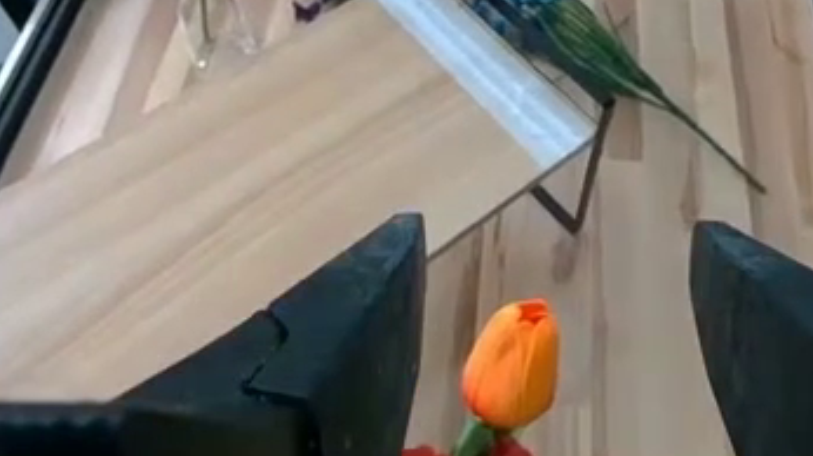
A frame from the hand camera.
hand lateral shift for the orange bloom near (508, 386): left: 0.8 centimetres
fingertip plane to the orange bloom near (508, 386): 14.2 centimetres
